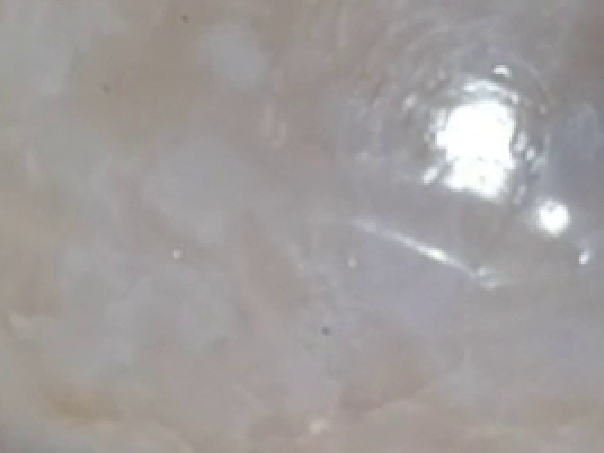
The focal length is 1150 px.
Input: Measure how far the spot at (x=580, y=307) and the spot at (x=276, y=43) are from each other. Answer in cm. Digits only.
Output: 8.6
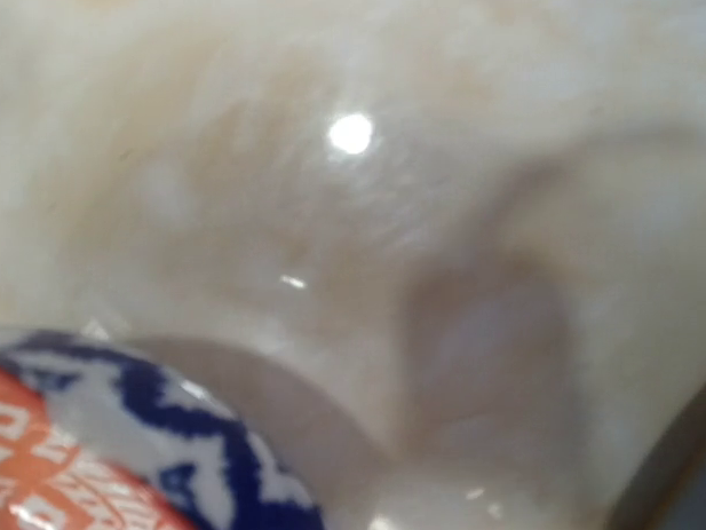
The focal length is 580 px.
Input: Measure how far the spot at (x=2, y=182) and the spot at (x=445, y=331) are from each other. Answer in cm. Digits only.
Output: 11.6
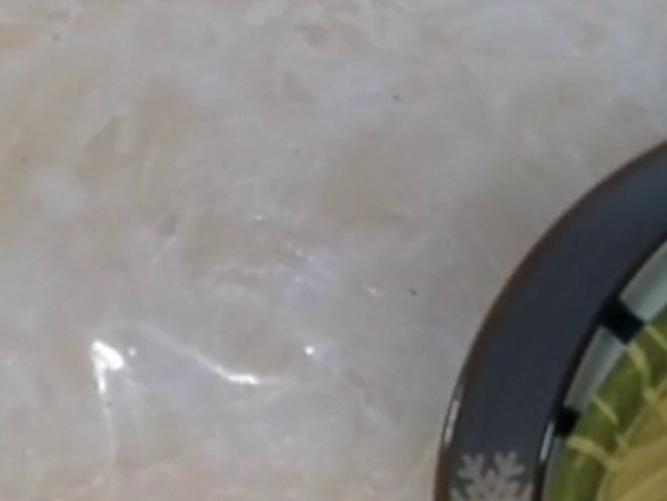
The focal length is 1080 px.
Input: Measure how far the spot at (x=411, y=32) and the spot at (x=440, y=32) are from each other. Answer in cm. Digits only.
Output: 0.8
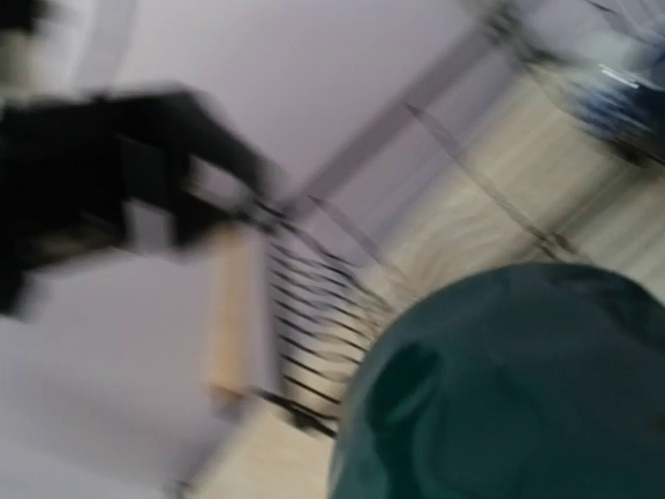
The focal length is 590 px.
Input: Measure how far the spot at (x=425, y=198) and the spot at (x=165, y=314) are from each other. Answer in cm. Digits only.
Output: 34.2
